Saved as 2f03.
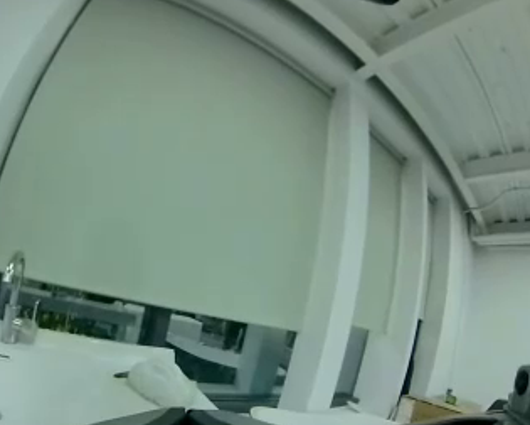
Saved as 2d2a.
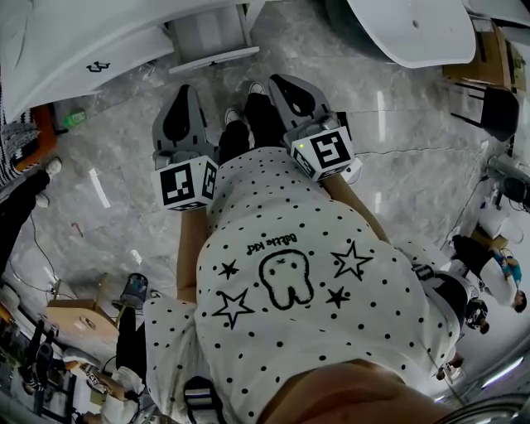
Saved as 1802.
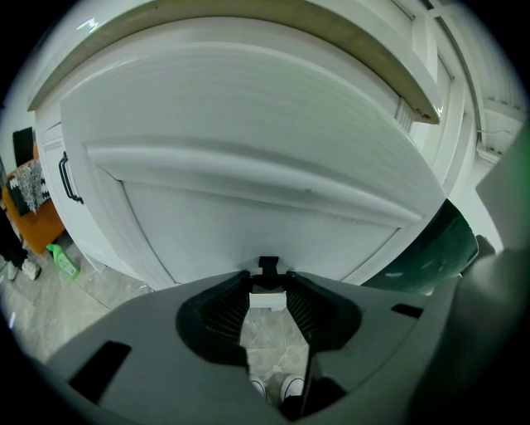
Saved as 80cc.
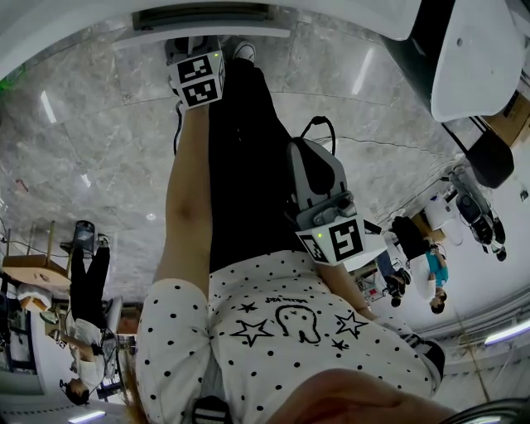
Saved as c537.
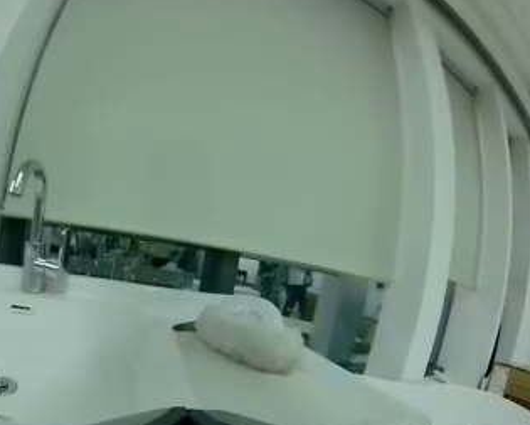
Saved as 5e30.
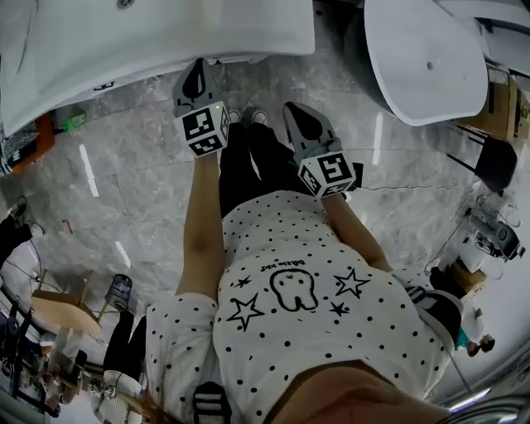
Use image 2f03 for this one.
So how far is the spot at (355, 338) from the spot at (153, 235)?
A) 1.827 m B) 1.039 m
A
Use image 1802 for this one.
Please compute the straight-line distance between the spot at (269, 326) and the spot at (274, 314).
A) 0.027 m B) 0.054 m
B
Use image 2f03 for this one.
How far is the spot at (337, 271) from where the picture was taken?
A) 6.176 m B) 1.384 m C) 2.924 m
B
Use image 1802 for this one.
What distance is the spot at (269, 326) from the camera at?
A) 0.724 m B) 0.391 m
B
